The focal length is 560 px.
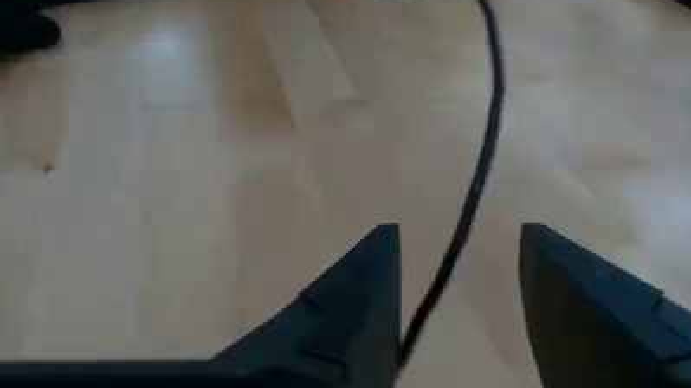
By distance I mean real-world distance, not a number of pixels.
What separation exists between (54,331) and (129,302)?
0.028 metres

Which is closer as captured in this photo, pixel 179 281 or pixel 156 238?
pixel 179 281

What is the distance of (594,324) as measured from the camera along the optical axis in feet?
0.231

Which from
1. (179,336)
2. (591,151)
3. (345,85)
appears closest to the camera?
(179,336)

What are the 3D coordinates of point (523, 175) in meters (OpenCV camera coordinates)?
(0.094, -0.009, 0.287)

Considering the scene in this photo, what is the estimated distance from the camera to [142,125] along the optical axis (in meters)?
0.344

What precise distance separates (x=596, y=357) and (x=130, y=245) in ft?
0.783

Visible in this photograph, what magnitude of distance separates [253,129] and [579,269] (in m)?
0.272

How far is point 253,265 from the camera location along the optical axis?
256mm

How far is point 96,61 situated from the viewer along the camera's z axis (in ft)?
1.337

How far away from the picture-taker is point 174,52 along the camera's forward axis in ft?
1.355

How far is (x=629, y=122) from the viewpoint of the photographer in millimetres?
316

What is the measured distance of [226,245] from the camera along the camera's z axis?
0.878ft

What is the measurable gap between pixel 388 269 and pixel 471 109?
0.267 meters

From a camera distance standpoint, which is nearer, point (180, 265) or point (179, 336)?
point (179, 336)

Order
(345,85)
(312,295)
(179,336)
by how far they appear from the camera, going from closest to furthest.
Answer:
(312,295) < (179,336) < (345,85)

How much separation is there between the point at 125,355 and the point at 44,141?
0.553ft

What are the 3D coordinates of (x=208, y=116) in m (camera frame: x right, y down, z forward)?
(-0.081, -0.047, 0.348)

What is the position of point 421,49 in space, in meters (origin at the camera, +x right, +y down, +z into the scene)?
(0.055, -0.104, 0.396)

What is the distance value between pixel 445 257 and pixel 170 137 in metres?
0.178

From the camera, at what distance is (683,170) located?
28.1 centimetres

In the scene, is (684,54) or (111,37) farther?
(111,37)

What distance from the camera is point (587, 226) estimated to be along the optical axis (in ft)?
0.844
